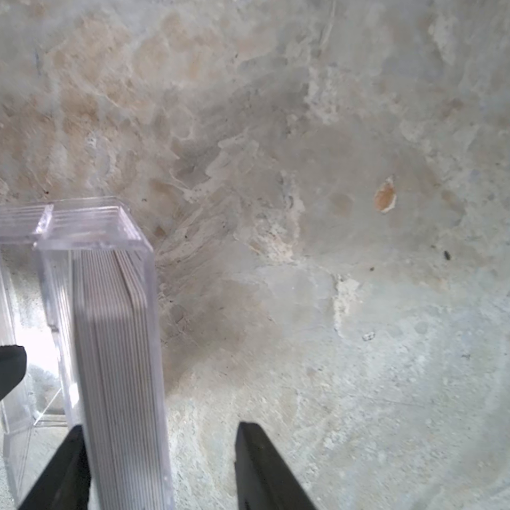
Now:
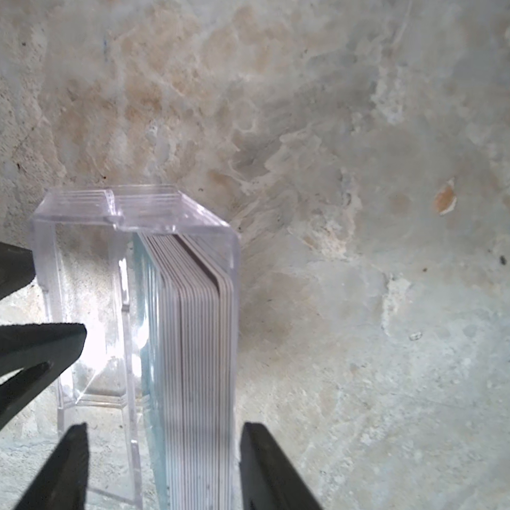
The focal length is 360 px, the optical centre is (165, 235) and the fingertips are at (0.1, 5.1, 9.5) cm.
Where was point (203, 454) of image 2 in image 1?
[134, 476]
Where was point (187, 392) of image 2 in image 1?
[111, 413]
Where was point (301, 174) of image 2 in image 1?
[242, 179]
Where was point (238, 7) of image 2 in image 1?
[166, 15]
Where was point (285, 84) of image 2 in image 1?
[219, 89]
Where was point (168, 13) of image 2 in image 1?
[97, 23]
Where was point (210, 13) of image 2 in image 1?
[139, 22]
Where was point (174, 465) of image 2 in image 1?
[107, 489]
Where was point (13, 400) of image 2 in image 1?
out of view
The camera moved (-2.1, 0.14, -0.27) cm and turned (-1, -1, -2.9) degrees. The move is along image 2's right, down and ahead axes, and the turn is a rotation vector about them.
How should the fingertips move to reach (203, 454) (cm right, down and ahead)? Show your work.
Same point in image 1: (134, 476)
Lens distortion: small
Corrected for the turn = (134, 476) rotated by (1, 1, 2.9) degrees = (129, 465)
Parallax in x = 129 - 203 = -74 px
Pixels from centre = 129 - 165 = -36 px
Depth = (focal length · move right - pixels from centre · move ahead) / parallax = (360 · (-2.1) - (-36) · (-0.27)) / (-74) = (-756 - 9.72) / (-74) = -765.72 / (-74) = 10.3 cm
Right of the camera ≈ 1.1 cm
Down from the camera ≈ 5.8 cm
Offset = (right, down, depth) - fingertips = (1.1, 5.8, 10.3) - (0.1, 5.1, 9.5) = (1.0, 0.7, 0.8) cm
Between the fingers? maybe
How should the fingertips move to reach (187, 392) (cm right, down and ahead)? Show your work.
Same point in image 1: (111, 413)
Lens distortion: small
Corrected for the turn = (111, 413) rotated by (1, 1, 2.9) degrees = (109, 402)
Parallax in x = 109 - 187 = -78 px
Pixels from centre = 109 - 165 = -56 px
Depth = (focal length · move right - pixels from centre · move ahead) / parallax = (360 · (-2.1) - (-56) · (-0.27)) / (-78) = (-756 - 15.12) / (-78) = -771.12 / (-78) = 9.9 cm
Right of the camera ≈ 0.6 cm
Down from the camera ≈ 4.0 cm
Offset = (right, down, depth) - fingertips = (0.6, 4.0, 9.9) - (0.1, 5.1, 9.5) = (0.5, -1.1, 0.4) cm
Between the fingers? maybe
